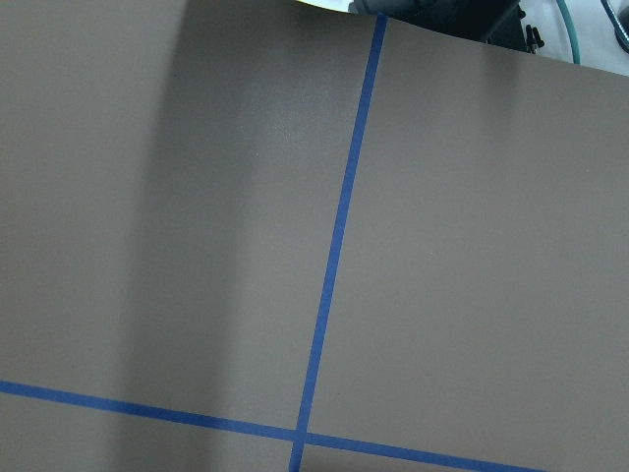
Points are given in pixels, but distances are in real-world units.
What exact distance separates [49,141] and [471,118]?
0.397 metres

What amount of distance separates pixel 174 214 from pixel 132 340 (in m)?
0.120

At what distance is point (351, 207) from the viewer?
43.0 centimetres

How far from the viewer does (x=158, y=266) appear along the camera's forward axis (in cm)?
41.4

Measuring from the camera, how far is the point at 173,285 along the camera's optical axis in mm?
414

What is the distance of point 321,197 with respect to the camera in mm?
428

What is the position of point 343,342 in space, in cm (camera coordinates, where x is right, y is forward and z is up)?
(2.7, 42.3, -10.1)

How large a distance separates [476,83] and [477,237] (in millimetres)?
152

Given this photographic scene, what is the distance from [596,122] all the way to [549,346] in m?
0.228

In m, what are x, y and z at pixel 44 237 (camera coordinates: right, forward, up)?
(-0.243, 0.408, -0.003)

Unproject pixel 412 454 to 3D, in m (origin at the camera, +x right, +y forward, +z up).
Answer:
(0.091, 0.422, -0.205)

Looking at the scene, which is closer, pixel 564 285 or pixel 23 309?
pixel 23 309

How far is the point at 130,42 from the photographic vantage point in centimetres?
42.2

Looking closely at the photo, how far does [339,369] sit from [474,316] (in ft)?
0.453

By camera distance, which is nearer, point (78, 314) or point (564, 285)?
point (78, 314)

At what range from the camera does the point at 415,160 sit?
0.437 m

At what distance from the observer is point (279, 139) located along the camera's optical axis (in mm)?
428

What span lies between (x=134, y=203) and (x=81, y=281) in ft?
0.278

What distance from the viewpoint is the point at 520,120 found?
1.465ft

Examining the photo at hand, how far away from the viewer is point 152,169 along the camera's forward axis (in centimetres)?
41.8
